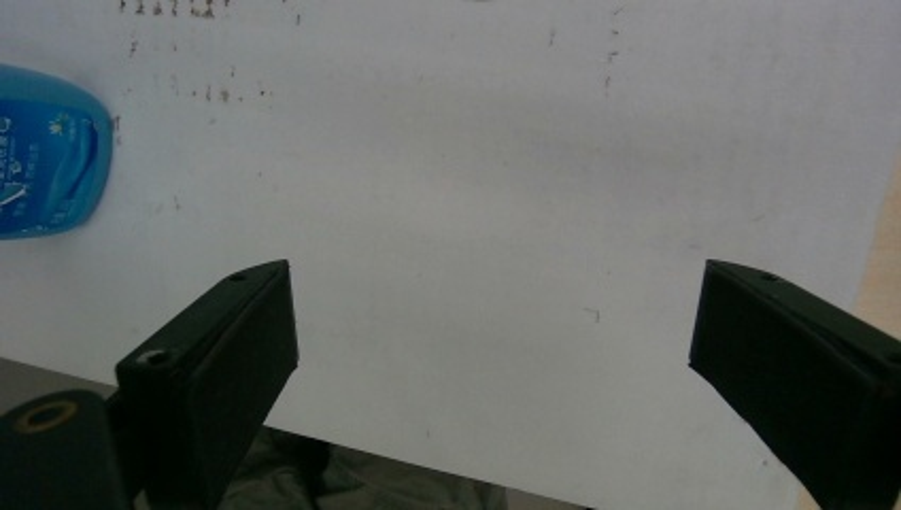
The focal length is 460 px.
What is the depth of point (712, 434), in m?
0.215
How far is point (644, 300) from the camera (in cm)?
21.4
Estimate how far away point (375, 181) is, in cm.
23.5
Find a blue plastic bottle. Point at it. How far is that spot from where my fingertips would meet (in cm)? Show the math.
Where the fingertips would meet: at (486, 281), depth ≈ 11.2 cm
Blue plastic bottle: at (54, 120), depth ≈ 23.5 cm
Forward = object depth - fingertip depth = 23.5 - 11.2 = 12.3 cm
Right of the fingertips ≈ -21.2 cm
Down from the fingertips ≈ -7.6 cm
Total distance = √(forward² + right² + down²) = √(12.3² + (-21.2)² + (-7.6)²) = 25.7 cm
